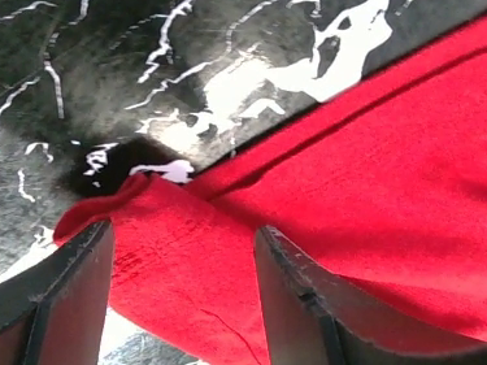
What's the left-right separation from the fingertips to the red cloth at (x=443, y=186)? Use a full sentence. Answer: The lateral move that lines the hand up with the red cloth is 0.096 m to the right.
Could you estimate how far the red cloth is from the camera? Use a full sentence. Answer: The red cloth has a depth from the camera of 0.188 m.
